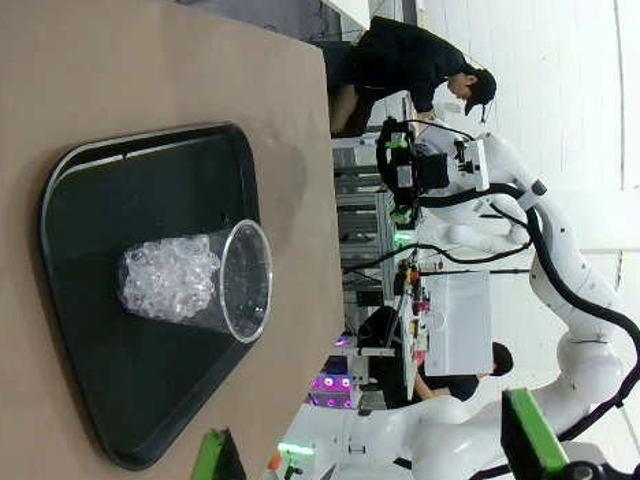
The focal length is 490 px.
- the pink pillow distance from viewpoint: not in the image
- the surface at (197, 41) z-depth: 48.3 cm
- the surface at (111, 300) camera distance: 37.2 cm
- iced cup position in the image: (194, 281)
